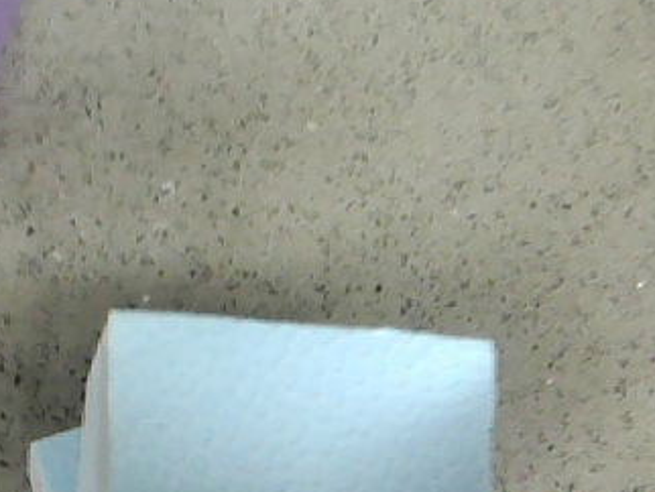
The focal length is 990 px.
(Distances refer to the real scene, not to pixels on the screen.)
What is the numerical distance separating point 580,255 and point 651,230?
28mm

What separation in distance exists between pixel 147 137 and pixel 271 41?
0.163ft

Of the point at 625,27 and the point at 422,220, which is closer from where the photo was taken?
the point at 422,220

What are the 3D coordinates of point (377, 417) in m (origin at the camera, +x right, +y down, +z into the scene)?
(0.006, 0.021, 0.121)

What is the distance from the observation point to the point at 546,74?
0.322m

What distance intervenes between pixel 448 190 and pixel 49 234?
0.383 ft

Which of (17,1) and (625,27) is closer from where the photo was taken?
(17,1)

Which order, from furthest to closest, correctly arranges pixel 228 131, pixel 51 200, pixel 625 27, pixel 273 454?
pixel 625 27 > pixel 228 131 > pixel 51 200 > pixel 273 454

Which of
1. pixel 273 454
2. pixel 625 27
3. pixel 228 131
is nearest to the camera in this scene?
pixel 273 454

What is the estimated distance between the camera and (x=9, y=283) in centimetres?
25.5

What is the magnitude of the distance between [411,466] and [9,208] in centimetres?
17.2

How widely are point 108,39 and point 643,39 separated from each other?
0.578ft

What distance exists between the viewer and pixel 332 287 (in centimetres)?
28.0

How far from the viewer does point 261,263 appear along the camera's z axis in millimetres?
277

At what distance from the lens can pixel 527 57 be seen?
0.322 metres

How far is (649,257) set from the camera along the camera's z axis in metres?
0.313

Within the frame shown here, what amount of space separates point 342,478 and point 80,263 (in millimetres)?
161

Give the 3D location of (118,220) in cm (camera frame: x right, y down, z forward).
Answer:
(-5.6, -0.7, 26.8)

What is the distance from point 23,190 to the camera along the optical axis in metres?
0.263

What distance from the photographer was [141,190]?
0.273m

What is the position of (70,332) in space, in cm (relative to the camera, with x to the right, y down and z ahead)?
(-6.6, 2.2, 25.6)

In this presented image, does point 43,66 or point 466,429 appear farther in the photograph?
point 43,66

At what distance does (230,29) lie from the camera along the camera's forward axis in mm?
295
